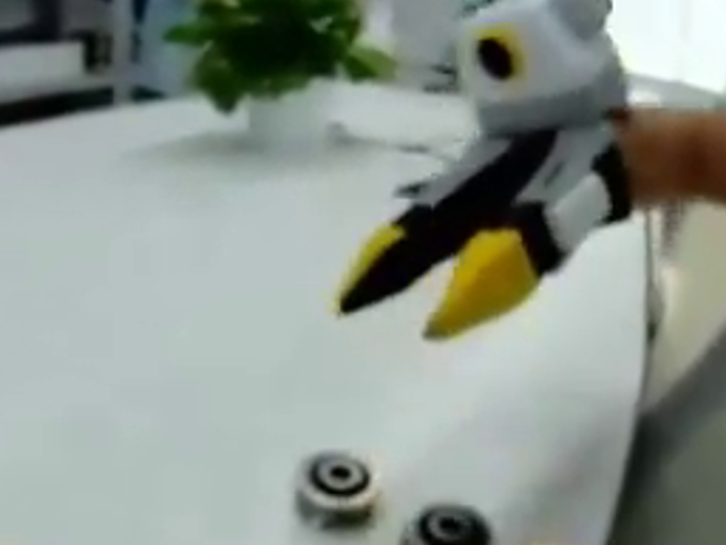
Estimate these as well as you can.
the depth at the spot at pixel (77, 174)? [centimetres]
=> 77.5 cm.
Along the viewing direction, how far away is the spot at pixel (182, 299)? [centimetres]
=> Estimated at 46.4 cm.
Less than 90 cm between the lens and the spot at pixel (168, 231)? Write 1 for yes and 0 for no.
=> 1
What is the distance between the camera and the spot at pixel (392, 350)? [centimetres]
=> About 43.0 cm from the camera.
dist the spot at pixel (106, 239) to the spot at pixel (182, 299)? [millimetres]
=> Estimated: 160 mm.
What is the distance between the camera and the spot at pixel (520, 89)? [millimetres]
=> Estimated at 272 mm.
